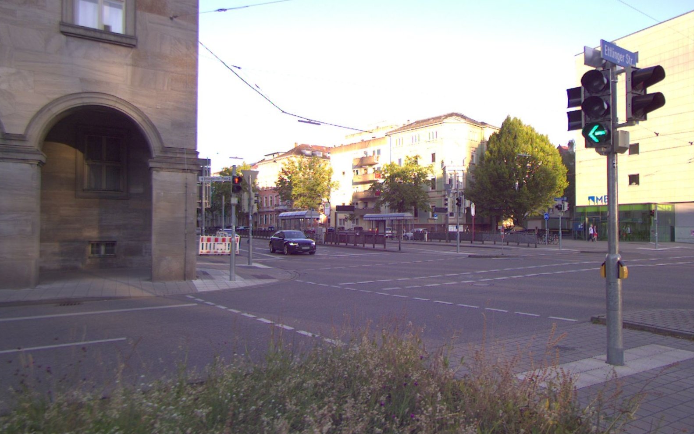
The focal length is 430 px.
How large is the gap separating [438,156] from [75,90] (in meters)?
54.2

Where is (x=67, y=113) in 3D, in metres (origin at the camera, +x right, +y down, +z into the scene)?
(-9.27, -3.30, 14.92)

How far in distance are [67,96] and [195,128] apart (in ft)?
10.6

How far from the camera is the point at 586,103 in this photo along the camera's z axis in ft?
15.2

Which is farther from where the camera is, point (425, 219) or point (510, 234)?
point (425, 219)

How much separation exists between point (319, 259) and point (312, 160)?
58461mm

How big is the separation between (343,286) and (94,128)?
33.9ft

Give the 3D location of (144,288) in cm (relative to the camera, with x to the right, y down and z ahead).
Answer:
(-525, 178, 1155)

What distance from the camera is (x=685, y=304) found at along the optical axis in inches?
315

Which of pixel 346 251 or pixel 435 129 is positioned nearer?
pixel 346 251

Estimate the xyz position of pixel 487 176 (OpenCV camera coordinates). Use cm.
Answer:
(1811, -499, 5438)

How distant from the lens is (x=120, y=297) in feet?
34.2

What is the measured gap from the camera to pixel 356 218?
75.6m

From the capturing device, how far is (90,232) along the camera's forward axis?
49.8 ft

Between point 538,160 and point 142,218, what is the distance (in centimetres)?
4824

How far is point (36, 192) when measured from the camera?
12.1 metres

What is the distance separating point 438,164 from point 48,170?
173ft

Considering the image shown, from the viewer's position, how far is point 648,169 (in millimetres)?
45251

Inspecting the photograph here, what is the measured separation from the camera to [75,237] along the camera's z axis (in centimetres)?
1501

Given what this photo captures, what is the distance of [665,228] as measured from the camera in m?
43.7

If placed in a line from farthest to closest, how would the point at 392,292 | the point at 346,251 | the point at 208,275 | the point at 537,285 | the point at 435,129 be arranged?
the point at 435,129, the point at 346,251, the point at 208,275, the point at 537,285, the point at 392,292

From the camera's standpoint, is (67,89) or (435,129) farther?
(435,129)

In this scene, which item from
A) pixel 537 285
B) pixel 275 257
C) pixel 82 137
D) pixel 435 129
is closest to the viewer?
pixel 537 285
